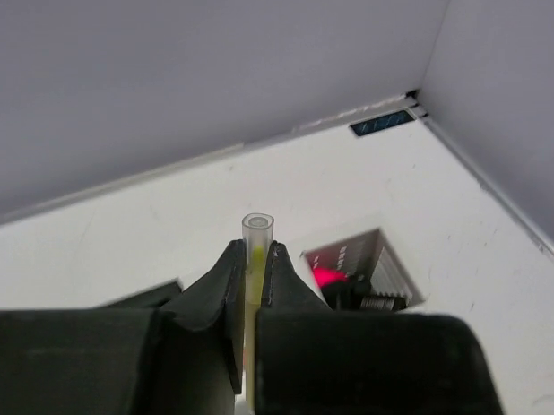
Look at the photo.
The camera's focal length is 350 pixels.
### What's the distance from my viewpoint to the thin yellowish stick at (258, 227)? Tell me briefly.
It's about 138 mm away.

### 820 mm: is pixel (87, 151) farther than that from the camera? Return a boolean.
false

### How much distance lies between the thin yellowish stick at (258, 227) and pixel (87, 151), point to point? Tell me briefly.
It's about 457 mm.

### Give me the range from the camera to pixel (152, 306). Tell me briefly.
Close to 280 mm.

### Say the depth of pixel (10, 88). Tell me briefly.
It's about 400 mm away.

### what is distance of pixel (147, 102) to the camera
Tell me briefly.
It's about 475 mm away.

